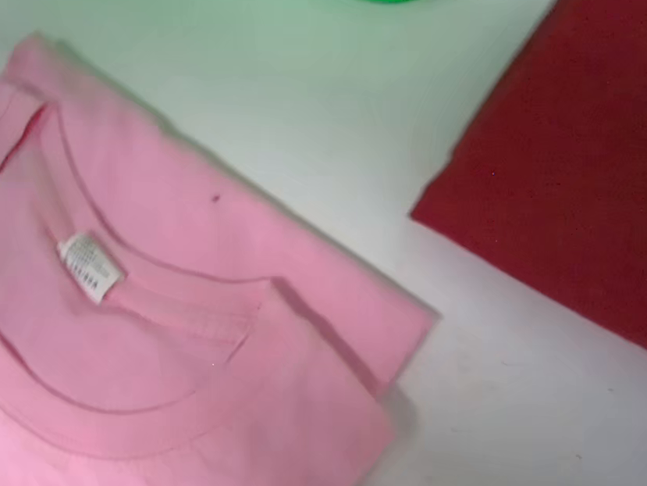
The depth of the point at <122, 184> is 9.2 inches.
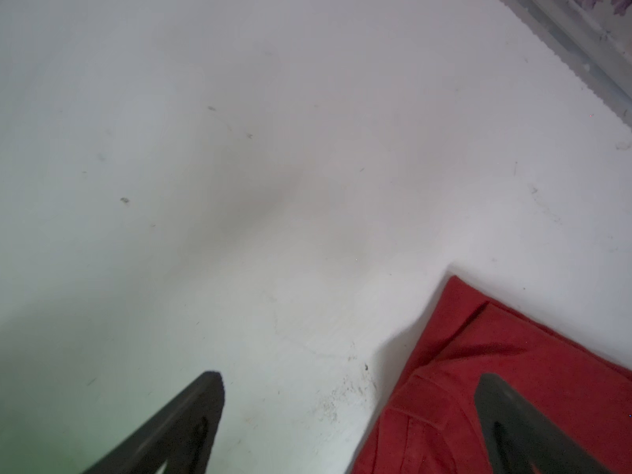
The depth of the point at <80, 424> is 8.0 inches.
